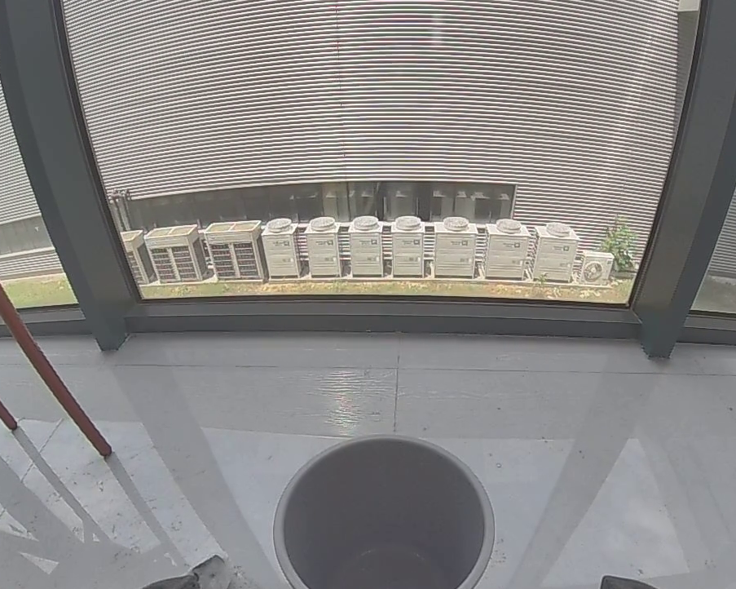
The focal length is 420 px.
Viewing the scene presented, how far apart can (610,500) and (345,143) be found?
0.886 m

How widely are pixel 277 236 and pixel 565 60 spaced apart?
75.1 cm

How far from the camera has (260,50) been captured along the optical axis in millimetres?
839

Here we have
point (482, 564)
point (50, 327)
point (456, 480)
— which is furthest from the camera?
point (50, 327)

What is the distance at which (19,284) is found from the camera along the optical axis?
1.146m

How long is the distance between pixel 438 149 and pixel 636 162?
18.03 inches

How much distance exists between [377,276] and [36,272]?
1.036 meters

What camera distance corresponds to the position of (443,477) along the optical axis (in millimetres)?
468

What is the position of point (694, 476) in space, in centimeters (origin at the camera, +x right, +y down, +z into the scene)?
(62.3, 32.1, 60.8)

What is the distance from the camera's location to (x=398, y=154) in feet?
3.034

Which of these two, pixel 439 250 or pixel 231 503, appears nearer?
pixel 231 503

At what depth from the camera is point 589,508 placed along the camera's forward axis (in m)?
0.588

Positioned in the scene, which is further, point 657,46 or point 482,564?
point 657,46

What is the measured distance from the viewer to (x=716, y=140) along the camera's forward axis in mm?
690

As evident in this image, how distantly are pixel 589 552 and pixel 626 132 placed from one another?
0.864m

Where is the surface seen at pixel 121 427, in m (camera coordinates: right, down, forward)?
(-0.542, 0.264, 0.814)

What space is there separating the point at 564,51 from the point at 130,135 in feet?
3.184

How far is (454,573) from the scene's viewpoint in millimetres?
462

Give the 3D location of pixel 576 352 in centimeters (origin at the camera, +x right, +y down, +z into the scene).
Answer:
(50.3, 12.7, 93.6)

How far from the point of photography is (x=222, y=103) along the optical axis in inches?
35.22

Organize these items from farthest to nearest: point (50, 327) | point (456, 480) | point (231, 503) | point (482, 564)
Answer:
point (50, 327)
point (231, 503)
point (456, 480)
point (482, 564)

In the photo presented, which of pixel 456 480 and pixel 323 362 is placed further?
pixel 323 362

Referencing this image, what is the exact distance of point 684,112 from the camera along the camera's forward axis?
2.574 ft
